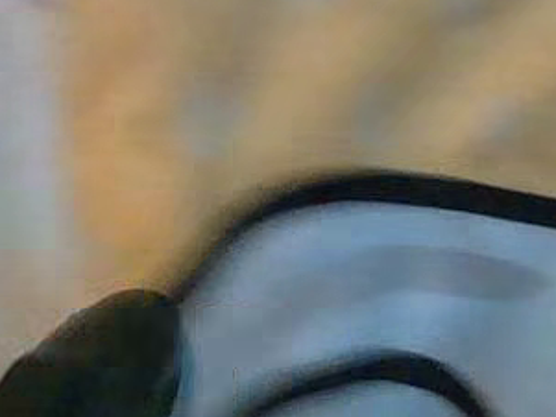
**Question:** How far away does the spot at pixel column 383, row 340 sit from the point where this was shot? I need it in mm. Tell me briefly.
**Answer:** Roughly 135 mm.

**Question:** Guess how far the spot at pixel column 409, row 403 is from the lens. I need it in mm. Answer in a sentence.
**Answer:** The depth is 141 mm.

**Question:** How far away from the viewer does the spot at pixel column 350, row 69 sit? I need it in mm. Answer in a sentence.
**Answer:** Its depth is about 126 mm.

